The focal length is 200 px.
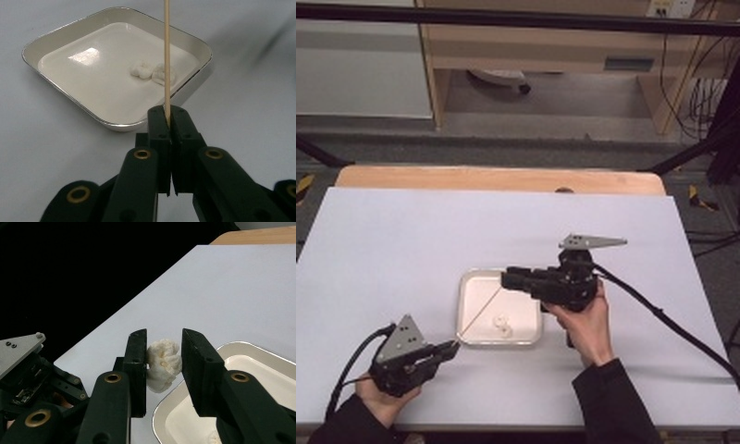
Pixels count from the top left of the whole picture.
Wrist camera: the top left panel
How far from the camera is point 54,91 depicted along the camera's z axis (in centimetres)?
18.2

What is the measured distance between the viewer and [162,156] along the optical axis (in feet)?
0.248

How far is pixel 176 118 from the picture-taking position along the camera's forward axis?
0.288ft

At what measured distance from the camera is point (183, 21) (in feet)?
0.948

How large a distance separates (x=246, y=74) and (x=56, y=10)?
0.867 ft

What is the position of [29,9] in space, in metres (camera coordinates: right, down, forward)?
(-0.167, -0.142, 0.274)

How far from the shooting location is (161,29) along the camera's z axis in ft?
0.794

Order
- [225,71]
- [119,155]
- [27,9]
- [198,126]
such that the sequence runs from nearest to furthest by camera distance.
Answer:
[119,155] < [198,126] < [225,71] < [27,9]

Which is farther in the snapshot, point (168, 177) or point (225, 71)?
point (225, 71)

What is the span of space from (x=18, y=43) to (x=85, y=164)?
0.176 meters

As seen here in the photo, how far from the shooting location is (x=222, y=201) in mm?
51

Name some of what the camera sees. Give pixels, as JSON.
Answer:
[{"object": "thin wooden skewer", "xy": [165, 60]}]

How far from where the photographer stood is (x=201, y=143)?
74 mm

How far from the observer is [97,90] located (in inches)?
7.26

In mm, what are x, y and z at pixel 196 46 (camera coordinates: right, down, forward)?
(54, -72, 226)

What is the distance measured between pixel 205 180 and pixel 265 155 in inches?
4.80

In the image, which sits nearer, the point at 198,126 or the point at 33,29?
the point at 198,126

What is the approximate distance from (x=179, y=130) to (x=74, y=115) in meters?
0.115
